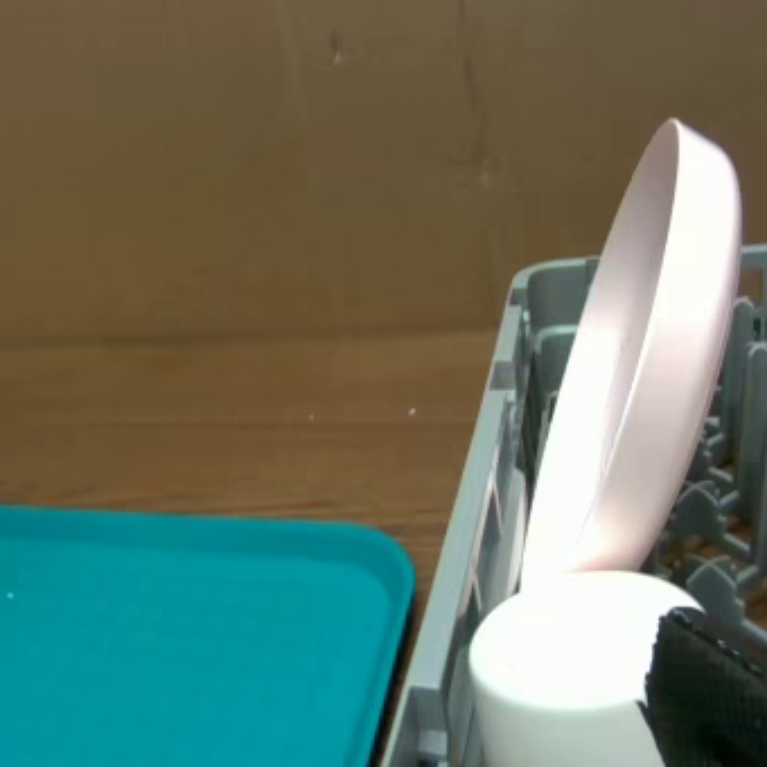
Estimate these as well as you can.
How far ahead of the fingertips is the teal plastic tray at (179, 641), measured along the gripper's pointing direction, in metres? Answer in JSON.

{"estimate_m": 0.20}

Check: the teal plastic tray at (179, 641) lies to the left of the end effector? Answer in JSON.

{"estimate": true}

